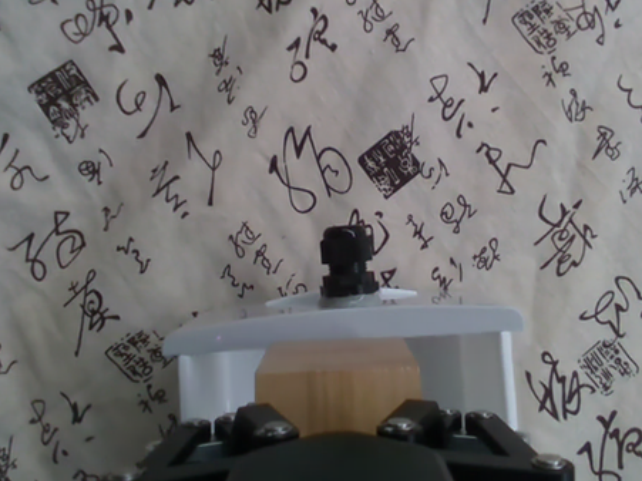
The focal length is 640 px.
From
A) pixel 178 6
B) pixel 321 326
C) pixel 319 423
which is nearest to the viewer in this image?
pixel 319 423

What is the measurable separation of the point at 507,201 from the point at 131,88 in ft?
0.74

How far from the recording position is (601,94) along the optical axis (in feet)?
1.22

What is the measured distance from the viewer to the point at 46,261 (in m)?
0.37

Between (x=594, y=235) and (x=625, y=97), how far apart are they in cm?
8.3

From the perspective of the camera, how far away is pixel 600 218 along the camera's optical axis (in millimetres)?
374

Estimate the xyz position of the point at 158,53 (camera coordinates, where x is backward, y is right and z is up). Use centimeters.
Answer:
(-37.1, -9.2, 10.7)

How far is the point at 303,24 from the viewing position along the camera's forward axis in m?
0.37

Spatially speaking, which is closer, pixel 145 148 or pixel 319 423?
pixel 319 423

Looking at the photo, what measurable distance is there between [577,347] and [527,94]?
0.500ft

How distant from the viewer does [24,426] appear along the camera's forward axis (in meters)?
0.38

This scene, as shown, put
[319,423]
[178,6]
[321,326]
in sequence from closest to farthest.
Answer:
[319,423] < [321,326] < [178,6]

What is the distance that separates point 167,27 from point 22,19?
8.1 cm

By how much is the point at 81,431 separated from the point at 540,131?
31.6 cm

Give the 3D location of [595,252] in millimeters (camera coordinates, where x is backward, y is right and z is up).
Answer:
(-374, 162, -7)

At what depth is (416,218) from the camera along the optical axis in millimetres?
375

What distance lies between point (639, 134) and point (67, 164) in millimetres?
332

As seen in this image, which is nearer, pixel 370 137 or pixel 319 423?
pixel 319 423

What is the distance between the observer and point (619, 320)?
0.38 meters

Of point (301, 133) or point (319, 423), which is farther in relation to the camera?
point (301, 133)

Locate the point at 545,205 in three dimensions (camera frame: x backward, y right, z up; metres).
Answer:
(-0.374, 0.133, 0.021)

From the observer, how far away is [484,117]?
372 millimetres

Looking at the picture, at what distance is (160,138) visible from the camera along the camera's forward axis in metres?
0.37
